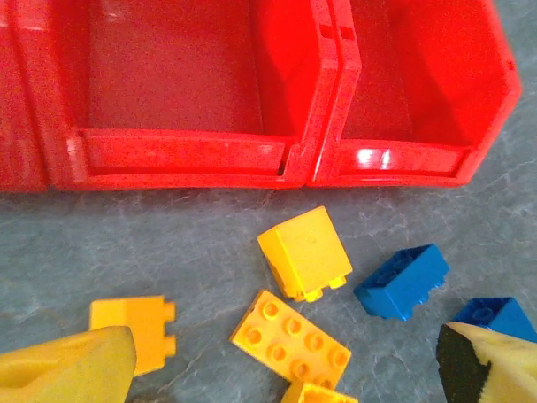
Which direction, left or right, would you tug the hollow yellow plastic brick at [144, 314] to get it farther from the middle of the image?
left
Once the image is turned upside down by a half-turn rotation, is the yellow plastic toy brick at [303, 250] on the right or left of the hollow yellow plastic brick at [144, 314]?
left
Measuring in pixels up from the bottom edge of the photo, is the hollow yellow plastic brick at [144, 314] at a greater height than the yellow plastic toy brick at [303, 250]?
no
